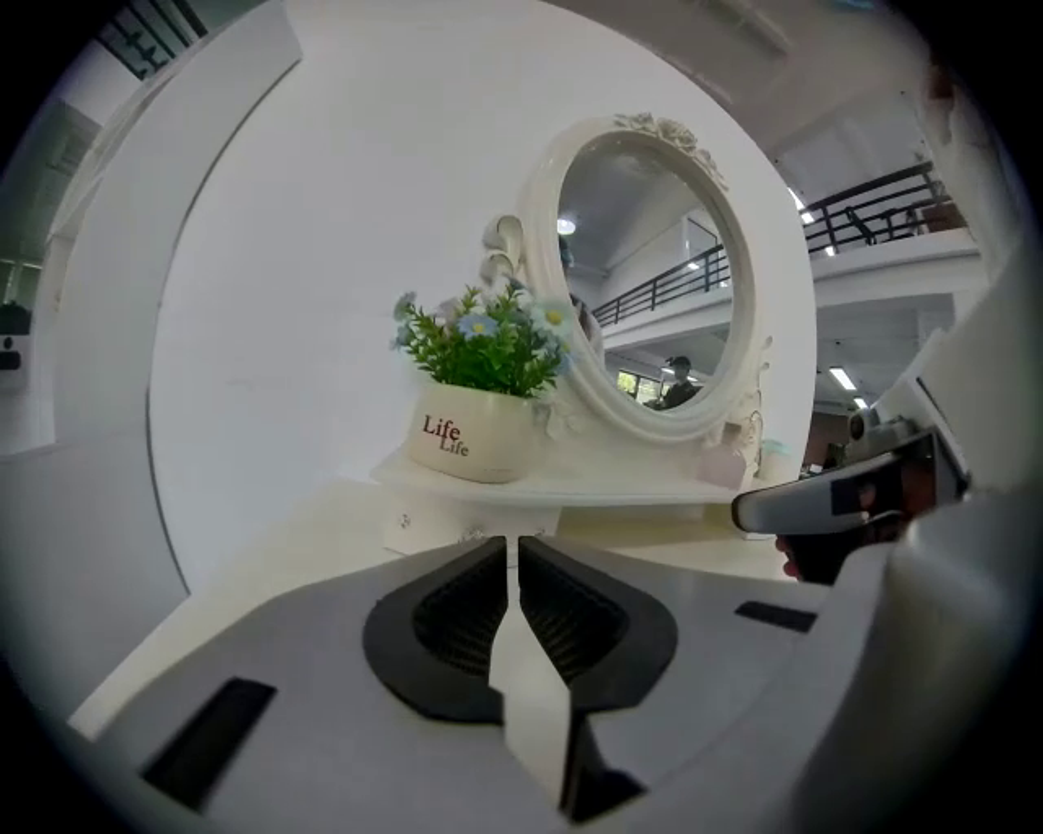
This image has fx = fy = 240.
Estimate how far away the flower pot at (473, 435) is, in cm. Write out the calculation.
Actual span ~ 7.3 cm
Edges: (464, 480), (479, 392)
Span in pixels = sqrt((479 - 464)**2 + (480 - 392)**2) = 89 px
Depth = focal length * actual span / span in pixels = 240 * 7.3 / 89 = 19.7 cm
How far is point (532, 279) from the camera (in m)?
0.29
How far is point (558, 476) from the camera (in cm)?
26.4
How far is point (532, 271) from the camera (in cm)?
29.0
